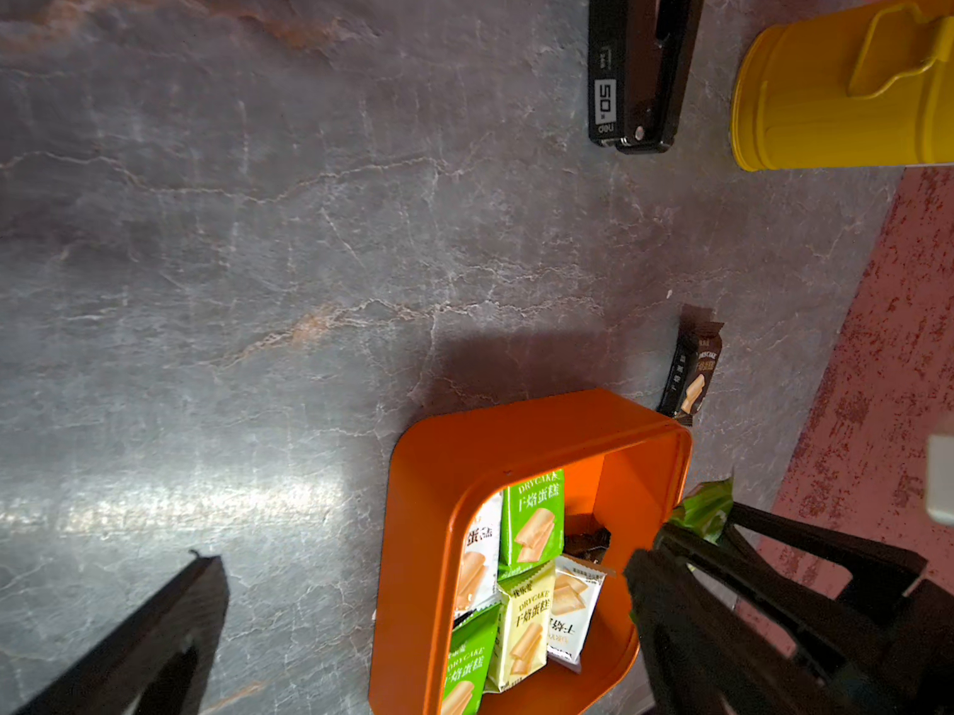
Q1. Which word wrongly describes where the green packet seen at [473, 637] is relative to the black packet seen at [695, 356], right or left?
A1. Right

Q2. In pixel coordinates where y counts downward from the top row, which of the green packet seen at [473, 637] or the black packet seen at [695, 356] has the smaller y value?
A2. The black packet

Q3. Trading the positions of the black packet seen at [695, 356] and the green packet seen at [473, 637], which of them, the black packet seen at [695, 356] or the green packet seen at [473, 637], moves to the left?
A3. The black packet

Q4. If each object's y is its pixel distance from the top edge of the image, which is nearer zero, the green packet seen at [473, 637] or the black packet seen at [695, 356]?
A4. The black packet

